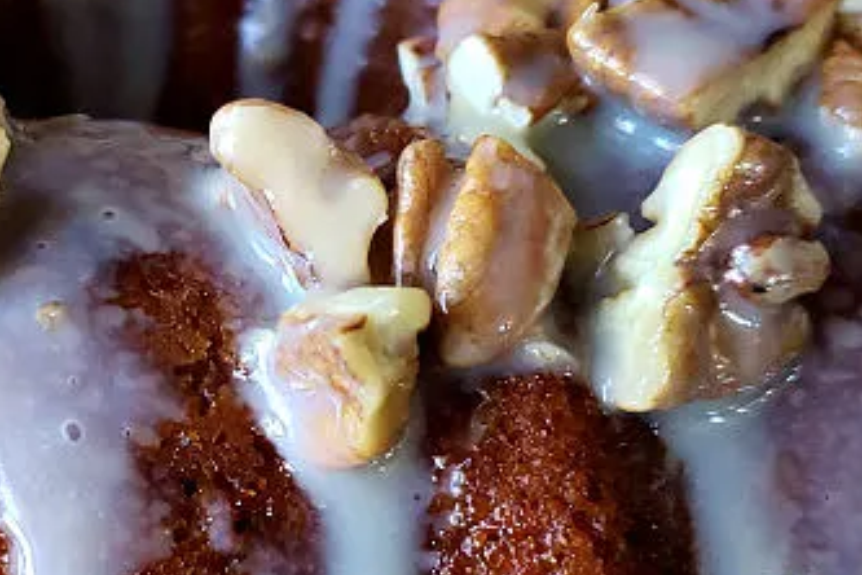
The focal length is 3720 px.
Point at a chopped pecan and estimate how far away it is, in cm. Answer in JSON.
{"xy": [710, 275], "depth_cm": 39.6}
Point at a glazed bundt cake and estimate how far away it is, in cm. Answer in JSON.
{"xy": [166, 348], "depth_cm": 39.3}
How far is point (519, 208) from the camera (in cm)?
38.8
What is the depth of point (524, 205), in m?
0.388
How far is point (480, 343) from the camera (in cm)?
39.0
